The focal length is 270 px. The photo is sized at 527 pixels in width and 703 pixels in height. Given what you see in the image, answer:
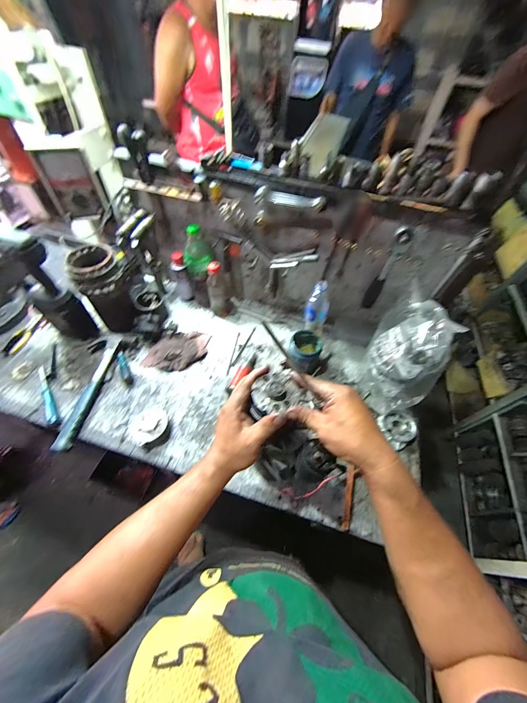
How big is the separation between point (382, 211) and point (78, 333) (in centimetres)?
90.3

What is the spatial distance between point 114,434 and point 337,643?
59.4cm

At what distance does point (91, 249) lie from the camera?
727 mm

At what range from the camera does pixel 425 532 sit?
298mm

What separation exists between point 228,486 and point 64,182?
34.29 inches

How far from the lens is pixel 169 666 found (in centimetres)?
20.3

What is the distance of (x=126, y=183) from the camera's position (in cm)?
70.0

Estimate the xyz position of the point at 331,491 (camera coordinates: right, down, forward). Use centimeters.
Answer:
(15.7, 32.0, 60.9)

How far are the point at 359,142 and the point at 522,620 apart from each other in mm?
2258

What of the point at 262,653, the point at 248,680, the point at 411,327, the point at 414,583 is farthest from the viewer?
the point at 411,327

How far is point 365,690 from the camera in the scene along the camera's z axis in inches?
8.35

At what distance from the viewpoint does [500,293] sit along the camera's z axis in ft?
4.773

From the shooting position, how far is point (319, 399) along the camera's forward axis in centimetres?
37.5

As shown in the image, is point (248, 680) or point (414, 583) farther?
point (414, 583)

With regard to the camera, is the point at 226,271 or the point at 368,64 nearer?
the point at 226,271

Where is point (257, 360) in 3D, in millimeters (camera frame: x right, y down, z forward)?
(-18, 26, 802)

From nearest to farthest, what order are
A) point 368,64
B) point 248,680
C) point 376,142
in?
1. point 248,680
2. point 368,64
3. point 376,142

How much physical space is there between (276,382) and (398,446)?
444 mm

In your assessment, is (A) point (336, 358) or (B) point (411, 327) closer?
(B) point (411, 327)

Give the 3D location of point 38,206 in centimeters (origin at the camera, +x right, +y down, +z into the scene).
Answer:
(-127.4, -82.1, 150.0)

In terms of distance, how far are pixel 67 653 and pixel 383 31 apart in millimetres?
2381

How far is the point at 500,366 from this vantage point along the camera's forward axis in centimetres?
133.7

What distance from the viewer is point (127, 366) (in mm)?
761
